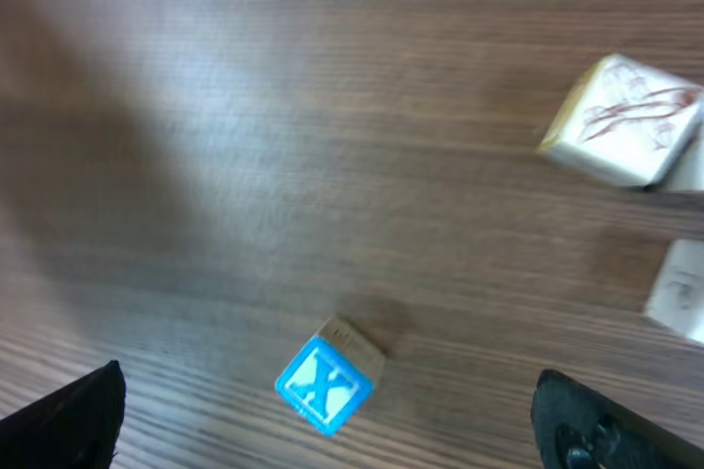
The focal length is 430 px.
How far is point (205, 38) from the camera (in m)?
0.19
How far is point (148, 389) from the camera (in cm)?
21.7
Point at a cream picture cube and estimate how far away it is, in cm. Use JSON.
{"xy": [700, 299], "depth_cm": 12.9}
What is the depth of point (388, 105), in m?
0.17
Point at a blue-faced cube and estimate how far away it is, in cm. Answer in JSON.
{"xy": [325, 384], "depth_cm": 15.8}
